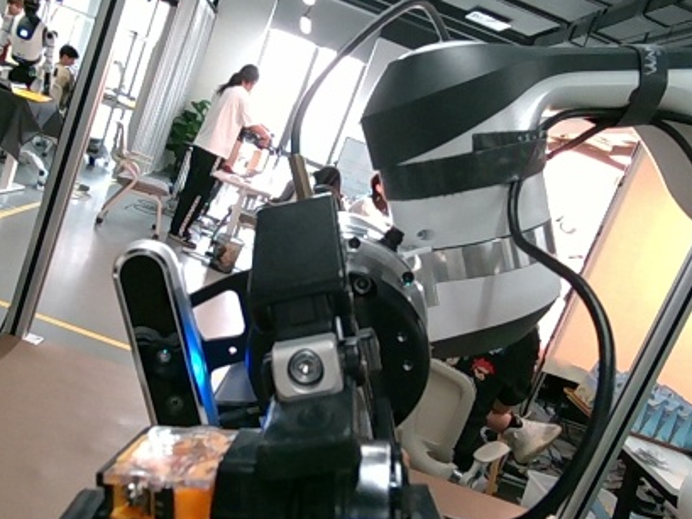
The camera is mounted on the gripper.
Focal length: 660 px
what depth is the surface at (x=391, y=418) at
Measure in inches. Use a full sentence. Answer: The depth of the surface at (x=391, y=418) is 10.7 inches.
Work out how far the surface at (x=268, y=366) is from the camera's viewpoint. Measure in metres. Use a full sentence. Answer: From where the picture was taken, the surface at (x=268, y=366) is about 0.169 metres away.
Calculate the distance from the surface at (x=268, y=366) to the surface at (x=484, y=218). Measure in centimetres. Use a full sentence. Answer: The surface at (x=268, y=366) and the surface at (x=484, y=218) sit about 25.6 centimetres from each other.
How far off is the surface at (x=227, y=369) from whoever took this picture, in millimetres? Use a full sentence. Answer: Relative to the camera, the surface at (x=227, y=369) sits at a depth of 291 millimetres.
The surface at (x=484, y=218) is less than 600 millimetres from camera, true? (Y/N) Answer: Y.
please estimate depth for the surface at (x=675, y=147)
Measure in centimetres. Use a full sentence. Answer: From where the picture was taken, the surface at (x=675, y=147) is about 47.5 centimetres away.
